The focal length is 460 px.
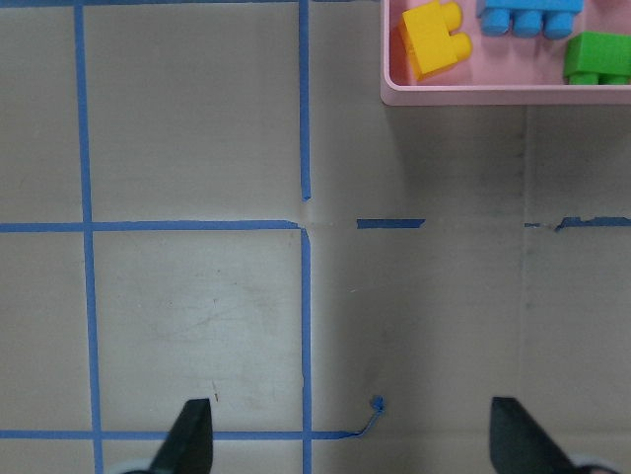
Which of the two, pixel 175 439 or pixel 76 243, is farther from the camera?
pixel 76 243

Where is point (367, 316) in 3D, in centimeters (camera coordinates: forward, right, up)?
(50.7, 5.5, -8.6)

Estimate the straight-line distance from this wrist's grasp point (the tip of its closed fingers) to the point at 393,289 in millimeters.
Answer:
351

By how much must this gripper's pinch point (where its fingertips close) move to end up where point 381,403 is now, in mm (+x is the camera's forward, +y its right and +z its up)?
(354, 58, -127)

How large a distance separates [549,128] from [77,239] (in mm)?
527

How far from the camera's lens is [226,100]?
491mm

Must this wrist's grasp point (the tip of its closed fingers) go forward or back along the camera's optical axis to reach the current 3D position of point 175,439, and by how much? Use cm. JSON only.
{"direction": "back", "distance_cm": 4.2}

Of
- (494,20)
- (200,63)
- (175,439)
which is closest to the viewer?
(175,439)

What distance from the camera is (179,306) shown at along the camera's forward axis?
50.9 centimetres

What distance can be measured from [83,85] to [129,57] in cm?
5.9

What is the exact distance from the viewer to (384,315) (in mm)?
507

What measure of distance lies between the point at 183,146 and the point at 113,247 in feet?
0.446

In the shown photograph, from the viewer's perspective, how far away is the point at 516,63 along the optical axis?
48.1 cm

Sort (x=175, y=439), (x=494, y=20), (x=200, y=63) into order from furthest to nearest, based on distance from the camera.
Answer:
(x=200, y=63) → (x=494, y=20) → (x=175, y=439)

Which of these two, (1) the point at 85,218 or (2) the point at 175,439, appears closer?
(2) the point at 175,439

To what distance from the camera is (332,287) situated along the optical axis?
1.657 ft

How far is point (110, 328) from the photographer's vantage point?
51.2 cm

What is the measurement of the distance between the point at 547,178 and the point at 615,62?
0.126 metres

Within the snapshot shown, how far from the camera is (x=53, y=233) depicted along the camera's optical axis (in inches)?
19.87

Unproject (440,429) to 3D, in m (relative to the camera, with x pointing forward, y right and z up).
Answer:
(0.516, 0.138, -0.214)

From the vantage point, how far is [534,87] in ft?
1.280

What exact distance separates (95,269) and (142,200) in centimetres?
9.3

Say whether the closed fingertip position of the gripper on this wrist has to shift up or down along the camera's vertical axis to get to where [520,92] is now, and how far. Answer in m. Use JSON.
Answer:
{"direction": "up", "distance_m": 0.188}

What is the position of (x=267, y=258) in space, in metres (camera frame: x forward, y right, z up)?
(0.504, -0.056, -0.021)

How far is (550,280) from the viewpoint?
1.644 feet

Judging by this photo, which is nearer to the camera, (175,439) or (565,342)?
(175,439)

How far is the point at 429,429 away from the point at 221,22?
50.0 centimetres
